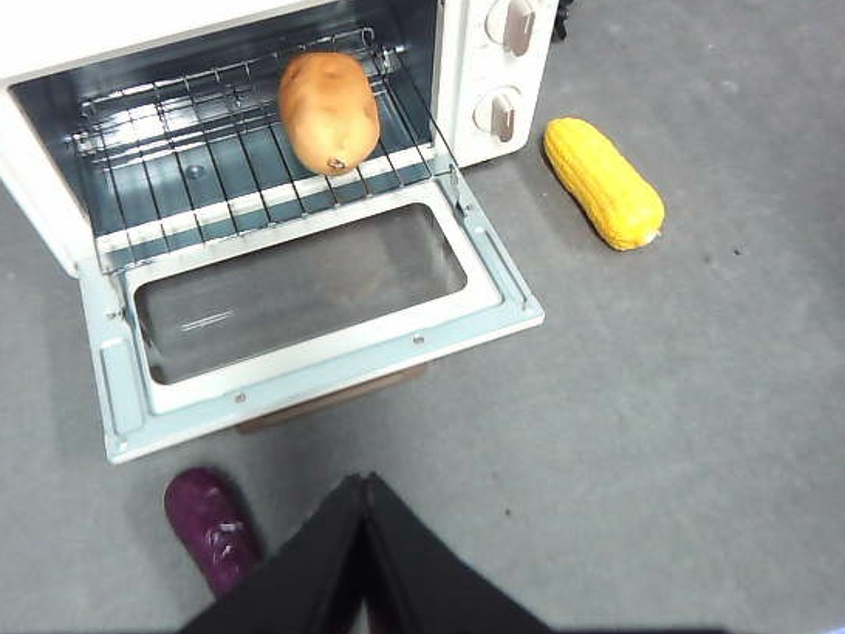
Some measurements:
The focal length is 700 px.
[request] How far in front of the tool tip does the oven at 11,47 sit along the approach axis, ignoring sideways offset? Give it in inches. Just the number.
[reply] 11.5
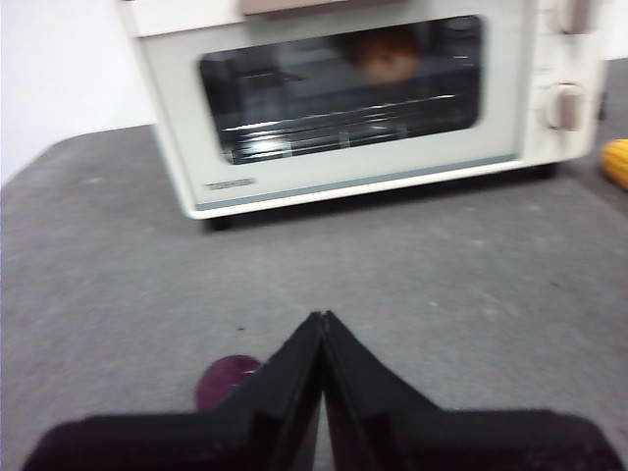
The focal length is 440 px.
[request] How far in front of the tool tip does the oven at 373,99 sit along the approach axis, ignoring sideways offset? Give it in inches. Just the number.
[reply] 10.6
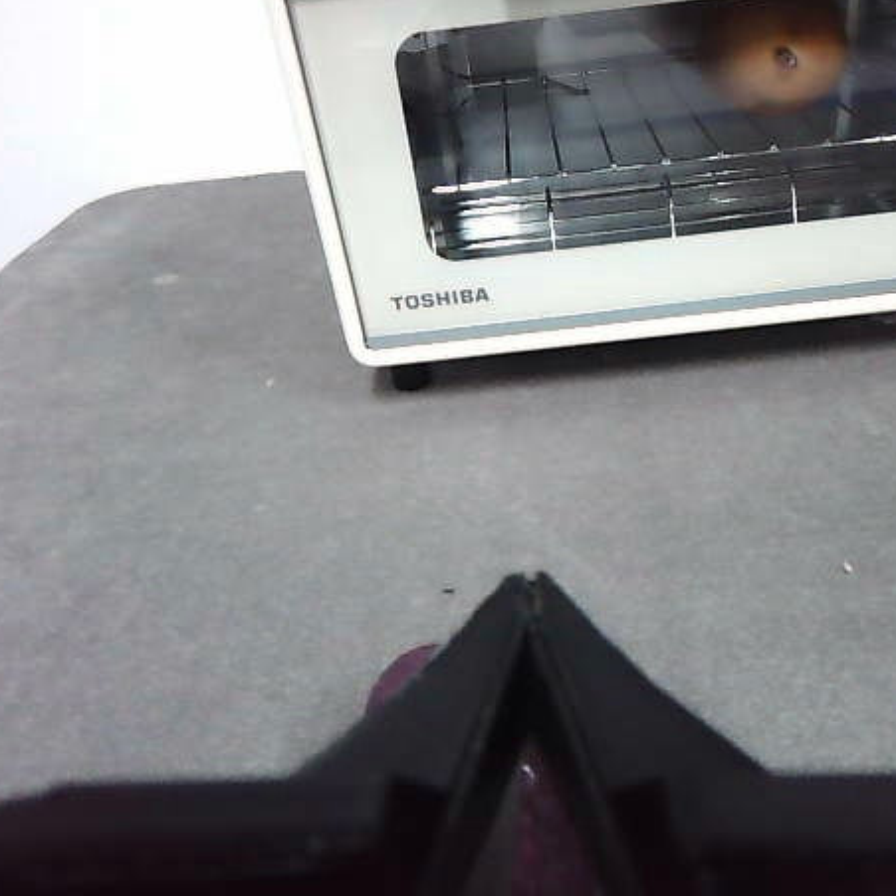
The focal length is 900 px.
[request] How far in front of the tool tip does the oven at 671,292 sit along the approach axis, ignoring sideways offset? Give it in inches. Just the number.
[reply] 10.8
